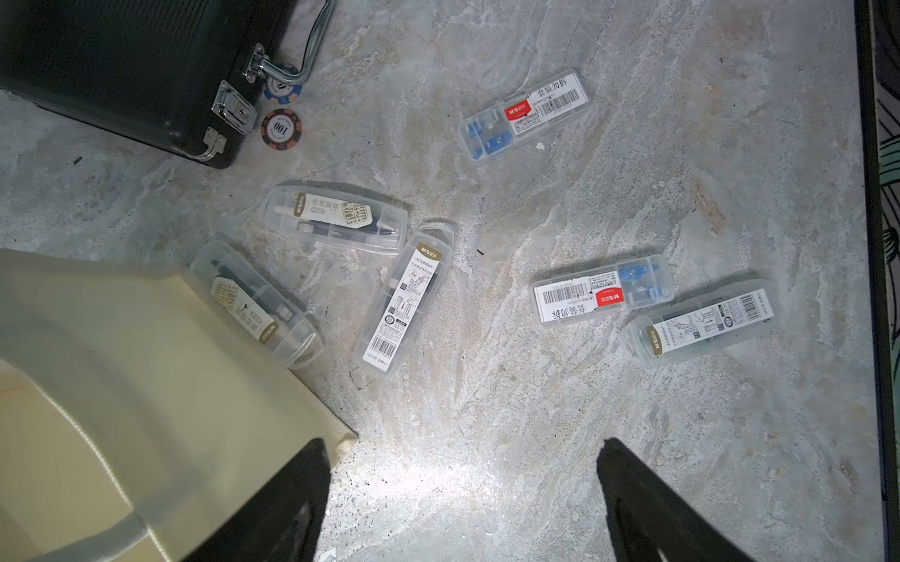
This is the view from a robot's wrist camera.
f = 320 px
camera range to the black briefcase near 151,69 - 261 mm
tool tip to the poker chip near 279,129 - 346 mm
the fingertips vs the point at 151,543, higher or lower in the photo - higher
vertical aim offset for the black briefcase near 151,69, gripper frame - 116 mm up
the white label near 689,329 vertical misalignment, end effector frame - 79 mm down
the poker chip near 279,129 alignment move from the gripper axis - 182 mm to the left / 71 mm up
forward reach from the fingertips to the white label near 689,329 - 178 mm
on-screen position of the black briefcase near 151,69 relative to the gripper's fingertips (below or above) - above
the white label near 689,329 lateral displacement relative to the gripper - 211 mm to the right
